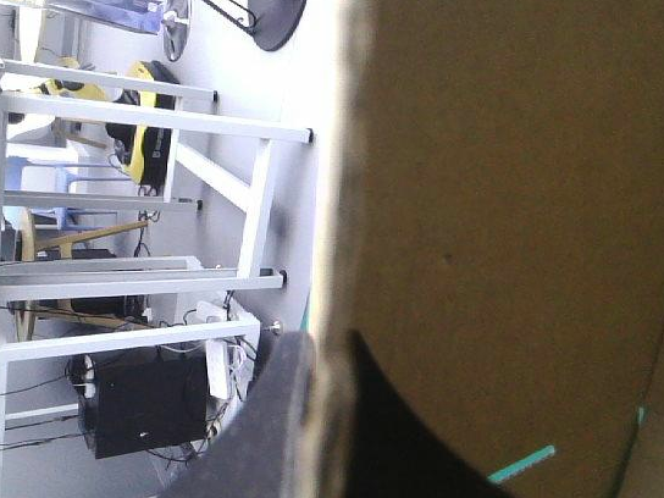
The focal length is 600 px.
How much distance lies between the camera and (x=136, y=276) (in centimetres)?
195.0

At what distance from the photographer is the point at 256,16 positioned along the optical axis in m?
2.370

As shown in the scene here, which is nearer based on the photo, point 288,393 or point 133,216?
point 288,393

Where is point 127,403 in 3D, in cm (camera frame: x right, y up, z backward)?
(-69.4, -52.3, -207.5)

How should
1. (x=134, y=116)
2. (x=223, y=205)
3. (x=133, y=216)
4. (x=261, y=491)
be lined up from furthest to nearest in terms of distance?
1. (x=133, y=216)
2. (x=223, y=205)
3. (x=134, y=116)
4. (x=261, y=491)

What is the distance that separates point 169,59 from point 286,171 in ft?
5.336

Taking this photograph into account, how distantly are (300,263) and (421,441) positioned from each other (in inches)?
79.20

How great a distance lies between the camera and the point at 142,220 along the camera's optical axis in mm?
3581

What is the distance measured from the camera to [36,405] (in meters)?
2.410

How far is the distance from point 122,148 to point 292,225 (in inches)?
69.83

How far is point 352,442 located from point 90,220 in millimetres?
3919

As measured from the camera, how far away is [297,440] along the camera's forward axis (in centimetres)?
8.1

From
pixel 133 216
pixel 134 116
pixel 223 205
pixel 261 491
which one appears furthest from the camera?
pixel 133 216

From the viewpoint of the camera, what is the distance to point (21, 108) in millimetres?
1553

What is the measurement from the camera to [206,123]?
5.987 feet

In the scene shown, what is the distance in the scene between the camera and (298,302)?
2102 mm

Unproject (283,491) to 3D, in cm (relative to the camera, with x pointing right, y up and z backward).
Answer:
(-0.5, -2.7, -6.8)

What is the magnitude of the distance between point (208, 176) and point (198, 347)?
27.31 inches

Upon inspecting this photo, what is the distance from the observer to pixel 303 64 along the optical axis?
2.116 metres

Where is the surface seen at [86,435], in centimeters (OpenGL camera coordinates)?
(-85.5, -64.6, -213.2)

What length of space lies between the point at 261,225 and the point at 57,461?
5.268 feet

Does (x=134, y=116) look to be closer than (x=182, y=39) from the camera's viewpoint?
Yes

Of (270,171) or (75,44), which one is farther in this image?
(75,44)
